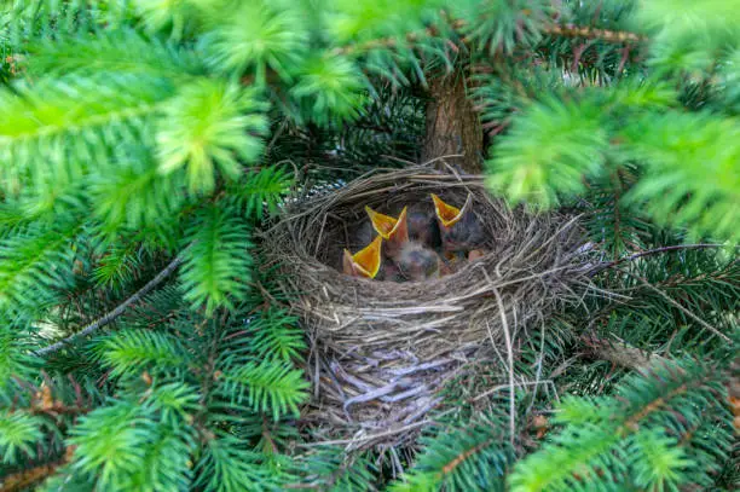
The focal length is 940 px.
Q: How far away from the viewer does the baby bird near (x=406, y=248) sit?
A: Around 46.2 centimeters.
